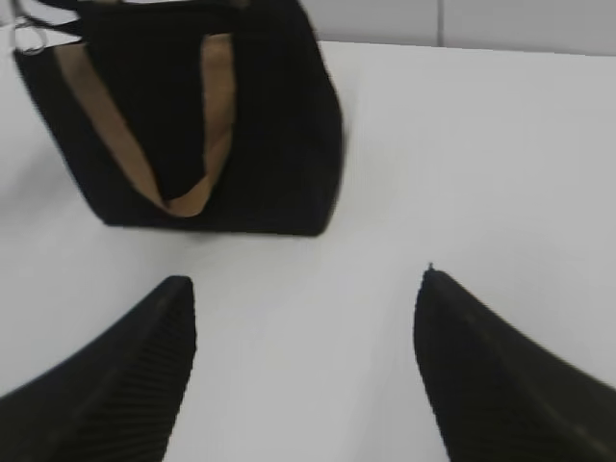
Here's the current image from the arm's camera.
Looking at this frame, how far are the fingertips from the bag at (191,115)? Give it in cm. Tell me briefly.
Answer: The distance from the fingertips to the bag at (191,115) is 30.9 centimeters.
